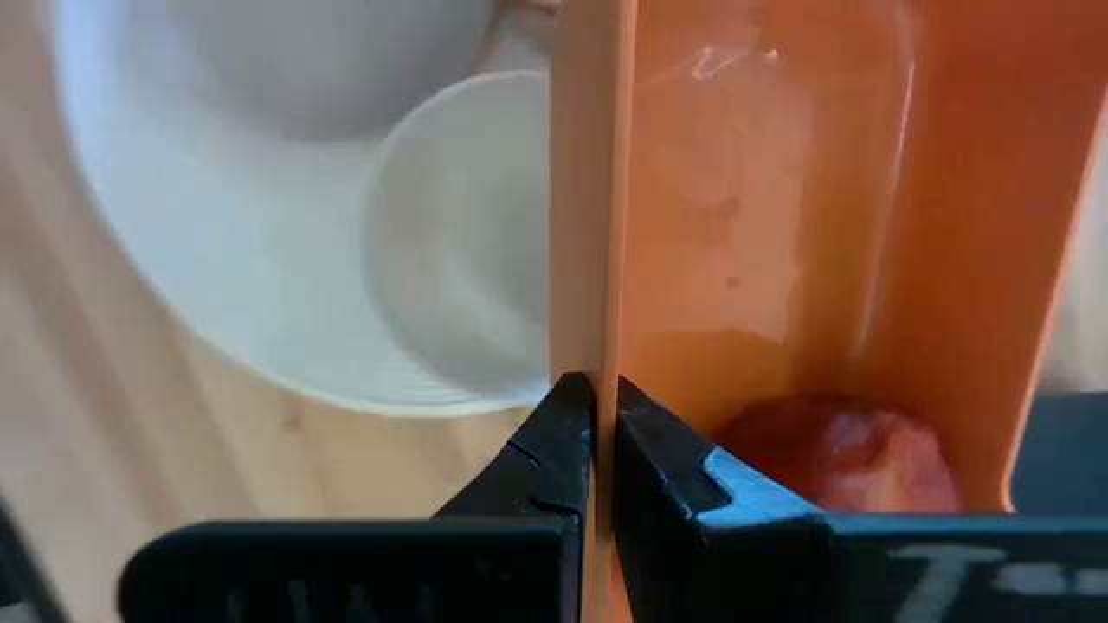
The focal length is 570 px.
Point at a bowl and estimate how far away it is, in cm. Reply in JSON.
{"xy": [454, 234], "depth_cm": 32.5}
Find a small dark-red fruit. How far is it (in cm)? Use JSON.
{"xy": [837, 459], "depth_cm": 15.3}
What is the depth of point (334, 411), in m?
0.344
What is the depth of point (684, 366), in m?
0.176
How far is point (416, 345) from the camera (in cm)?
26.9
